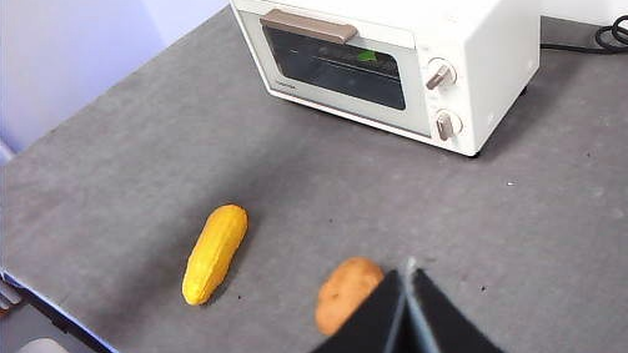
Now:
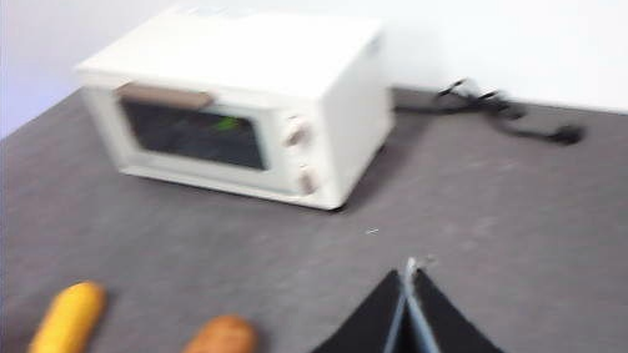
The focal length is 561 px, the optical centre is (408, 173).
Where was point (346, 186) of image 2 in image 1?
[486, 131]
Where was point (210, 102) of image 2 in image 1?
[351, 36]
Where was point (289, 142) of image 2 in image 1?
[427, 84]
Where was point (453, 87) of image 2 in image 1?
[618, 23]
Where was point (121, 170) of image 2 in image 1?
[269, 91]
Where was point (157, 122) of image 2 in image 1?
[300, 50]
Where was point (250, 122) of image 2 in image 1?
[389, 58]
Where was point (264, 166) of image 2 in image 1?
[402, 105]
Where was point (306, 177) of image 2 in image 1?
[444, 121]
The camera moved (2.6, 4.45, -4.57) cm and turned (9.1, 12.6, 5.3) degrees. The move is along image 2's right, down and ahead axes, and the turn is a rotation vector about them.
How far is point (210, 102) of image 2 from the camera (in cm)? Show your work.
Same point in image 1: (351, 36)
Lens distortion: small
With the camera's turn undone = (351, 36) rotated by (-9.1, -12.6, -5.3) degrees = (216, 135)
Disparity in y = 135 - 102 = 33 px
Pixels from centre = 135 - 173 = -38 px
Depth = (focal length · move down - pixels from centre · move ahead) / disparity = (561 · 4.45 - (-38) · (-4.57)) / 33 = (2496.45 - 173.66) / 33 = 2322.79 / 33 = 70.4 cm
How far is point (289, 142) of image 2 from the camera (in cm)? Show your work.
Same point in image 1: (427, 84)
Lens distortion: small
With the camera's turn undone = (427, 84) rotated by (-9.1, -12.6, -5.3) degrees = (299, 178)
Disparity in y = 178 - 142 = 36 px
Pixels from centre = 178 - 173 = 5 px
Depth = (focal length · move down - pixels from centre · move ahead) / disparity = (561 · 4.45 - 5 · (-4.57)) / 36 = (2496.45 - (-22.85)) / 36 = 2519.3 / 36 = 70.0 cm
